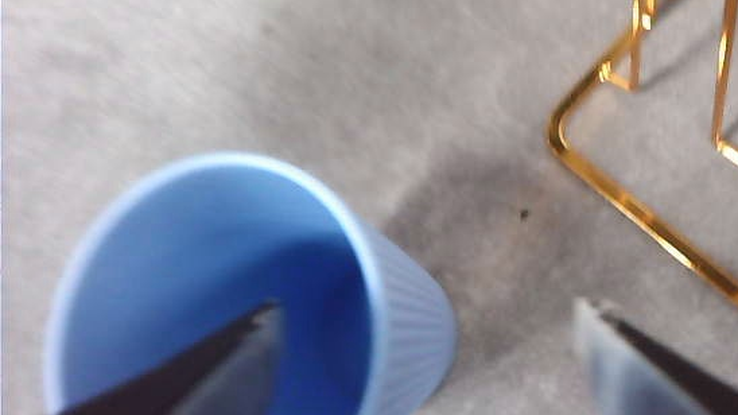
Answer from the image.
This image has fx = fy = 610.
Tell me which way, left or right, the TCP should go for the blue ribbed cup near (222,232).
Answer: left
Along the viewing direction, how far away is the blue ribbed cup near (222,232)? Use centimeters. Leave out the unit.
Answer: 17.1
